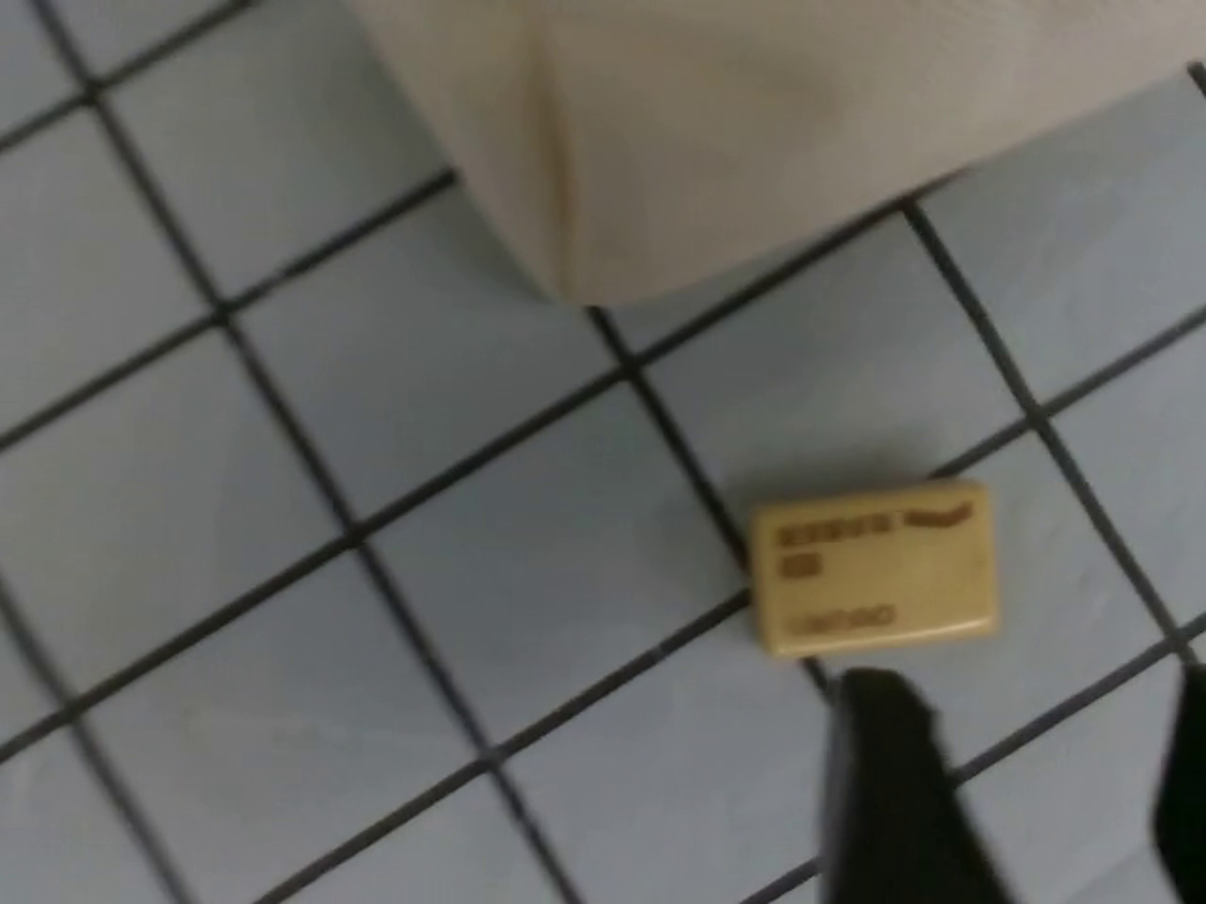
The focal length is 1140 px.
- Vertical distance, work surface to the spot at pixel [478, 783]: 0.0 inches
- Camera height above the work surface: 7.0 inches
